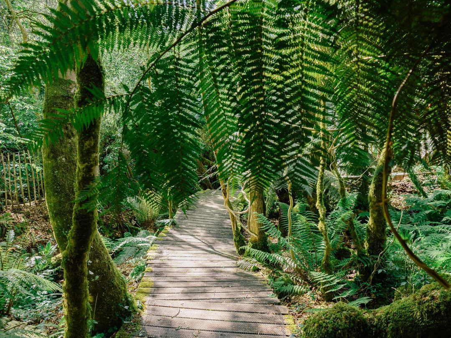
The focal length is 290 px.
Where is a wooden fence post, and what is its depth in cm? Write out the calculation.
Location: (10, 181)
Edges: (8, 152), (11, 208)
Size in pixels = √((11 − 8)² + (208 − 152)²) = 56 px
Actual size ≈ 88.5 cm
Distance from the camera = focal length × actual size / size in pixels = 290 × 88.5 / 56 = 458.3 cm
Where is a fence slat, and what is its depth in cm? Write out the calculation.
Location: (27, 178)
Edges: (24, 150), (30, 206)
Size in pixels = √((30 − 24)² + (206 − 150)²) = 56 px
Actual size ≈ 91.3 cm
Distance from the camera = focal length × actual size / size in pixels = 290 × 91.3 / 56 = 472.8 cm
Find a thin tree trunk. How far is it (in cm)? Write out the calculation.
Location: (321, 213)
Edges: (323, 117), (327, 300)
Size in pixels = √((327 − 323)² + (300 − 117)²) = 183 px
Actual size ≈ 197.4 cm
Distance from the camera = focal length × actual size / size in pixels = 290 × 197.4 / 183 = 312.8 cm
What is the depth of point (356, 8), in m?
0.987
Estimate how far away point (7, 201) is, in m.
4.928
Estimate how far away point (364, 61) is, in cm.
100.3
